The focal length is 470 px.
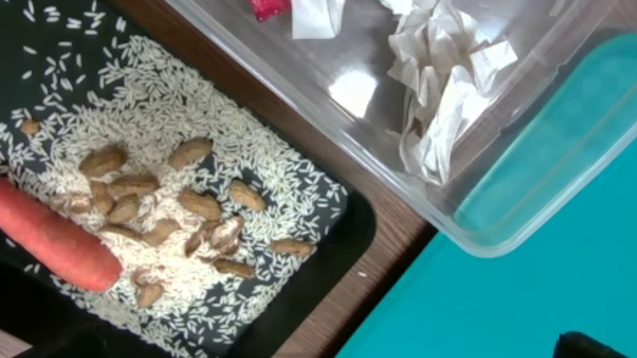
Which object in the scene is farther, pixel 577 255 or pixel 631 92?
pixel 577 255

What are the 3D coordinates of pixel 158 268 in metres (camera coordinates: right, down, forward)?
(-0.100, 0.056, 0.296)

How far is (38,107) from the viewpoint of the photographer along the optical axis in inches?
10.55

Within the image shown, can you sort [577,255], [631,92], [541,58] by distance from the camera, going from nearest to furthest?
1. [631,92]
2. [541,58]
3. [577,255]

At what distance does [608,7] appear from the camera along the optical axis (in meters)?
0.281

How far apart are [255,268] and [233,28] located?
0.151 m

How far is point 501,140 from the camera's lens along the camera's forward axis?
11.60 inches

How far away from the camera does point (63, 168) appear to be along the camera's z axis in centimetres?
27.7

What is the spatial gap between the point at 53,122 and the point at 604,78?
0.337 metres

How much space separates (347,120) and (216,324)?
16.6cm

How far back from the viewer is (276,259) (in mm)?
311

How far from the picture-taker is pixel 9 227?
0.267 m

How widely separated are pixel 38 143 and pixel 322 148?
0.167m

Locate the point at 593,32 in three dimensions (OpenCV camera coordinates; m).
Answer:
(0.170, -0.091, 0.284)

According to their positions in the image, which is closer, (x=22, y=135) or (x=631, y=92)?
(x=631, y=92)

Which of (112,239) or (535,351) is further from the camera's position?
(535,351)

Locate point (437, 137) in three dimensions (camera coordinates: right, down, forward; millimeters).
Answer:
(60, -21, 233)

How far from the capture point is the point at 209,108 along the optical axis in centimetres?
27.8

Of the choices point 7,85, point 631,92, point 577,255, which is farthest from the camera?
point 577,255

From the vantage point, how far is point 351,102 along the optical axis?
0.939 feet

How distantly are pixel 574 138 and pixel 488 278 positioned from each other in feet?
0.470

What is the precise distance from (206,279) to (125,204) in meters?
0.071

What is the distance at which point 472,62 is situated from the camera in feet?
0.711
